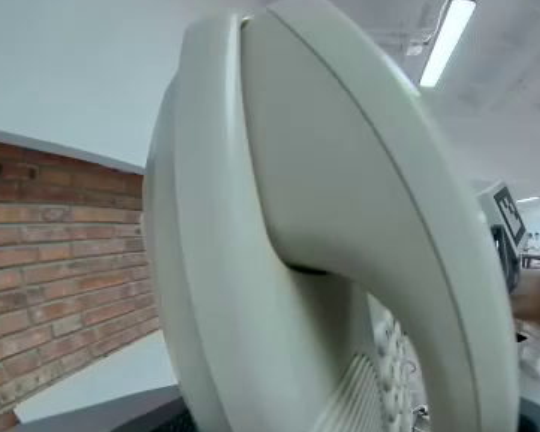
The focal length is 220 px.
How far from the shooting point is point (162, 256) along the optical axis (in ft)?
0.227

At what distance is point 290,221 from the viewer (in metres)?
0.066

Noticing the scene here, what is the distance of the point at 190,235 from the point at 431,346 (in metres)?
0.075

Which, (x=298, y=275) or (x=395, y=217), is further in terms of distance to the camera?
(x=298, y=275)

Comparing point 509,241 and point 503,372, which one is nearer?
point 503,372

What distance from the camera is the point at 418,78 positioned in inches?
85.18

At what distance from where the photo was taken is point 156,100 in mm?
908

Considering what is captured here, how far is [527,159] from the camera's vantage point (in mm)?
2098

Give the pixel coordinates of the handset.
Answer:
(325, 307)

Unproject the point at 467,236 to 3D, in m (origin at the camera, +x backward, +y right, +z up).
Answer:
(-0.042, 0.048, -0.003)

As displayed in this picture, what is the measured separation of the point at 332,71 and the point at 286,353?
0.286 ft

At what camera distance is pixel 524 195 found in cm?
221.6

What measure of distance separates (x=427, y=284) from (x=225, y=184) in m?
0.061

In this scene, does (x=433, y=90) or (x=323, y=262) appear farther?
(x=433, y=90)

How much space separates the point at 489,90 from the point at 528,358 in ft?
11.812

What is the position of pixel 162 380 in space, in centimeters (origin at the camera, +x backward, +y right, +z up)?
(-57.8, -35.9, -46.4)

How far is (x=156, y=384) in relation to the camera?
55.4cm

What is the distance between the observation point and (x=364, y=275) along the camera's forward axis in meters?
0.057
